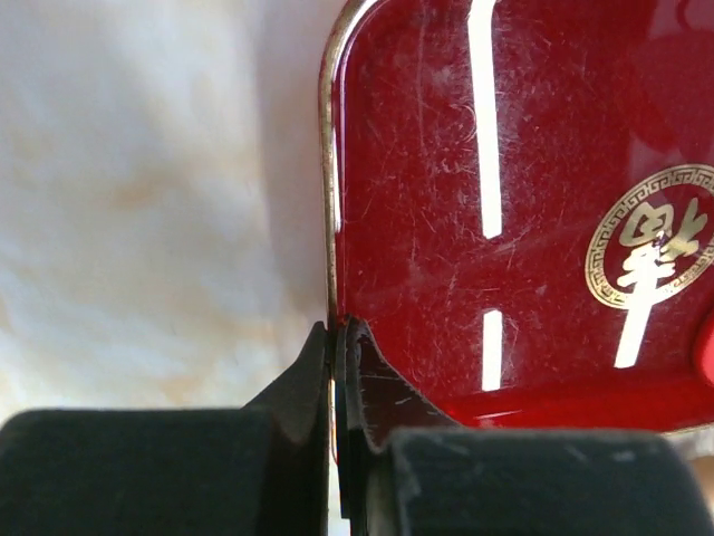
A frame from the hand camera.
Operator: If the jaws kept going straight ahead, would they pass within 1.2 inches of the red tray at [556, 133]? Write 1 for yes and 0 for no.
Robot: 0
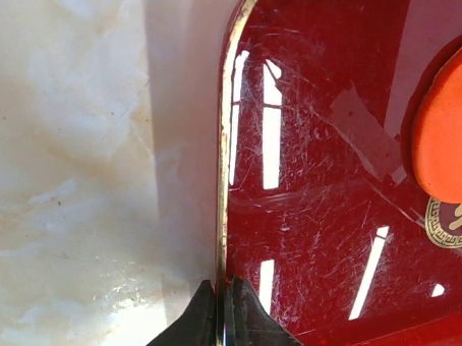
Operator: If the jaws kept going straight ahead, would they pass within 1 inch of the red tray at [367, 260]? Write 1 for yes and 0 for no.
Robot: 0
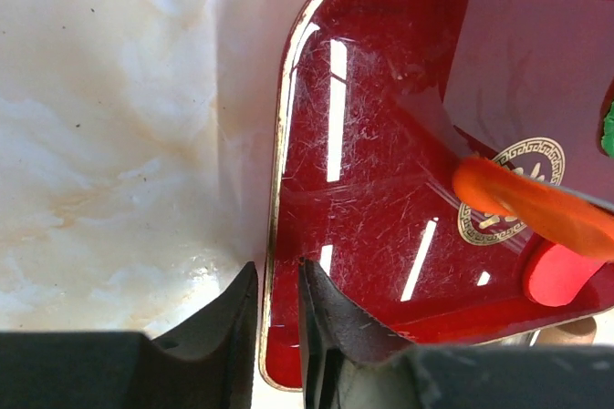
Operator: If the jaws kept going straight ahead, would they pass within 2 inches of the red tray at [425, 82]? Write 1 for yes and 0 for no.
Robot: 0
